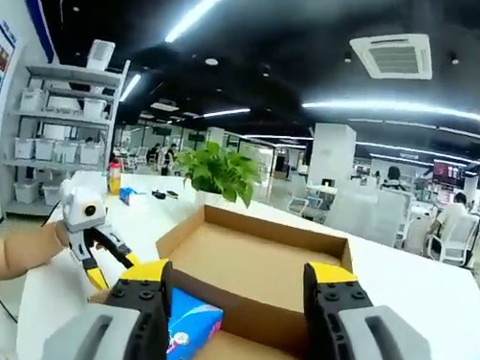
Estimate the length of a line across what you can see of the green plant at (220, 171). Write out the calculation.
Real span ≈ 34.2 cm
Endpoints: (179, 154), (253, 186)
Span in the image = √((253 - 179)² + (186 - 154)²) = 81 px
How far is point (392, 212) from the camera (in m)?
0.820
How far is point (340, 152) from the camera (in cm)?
489.5
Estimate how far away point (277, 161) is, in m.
5.261
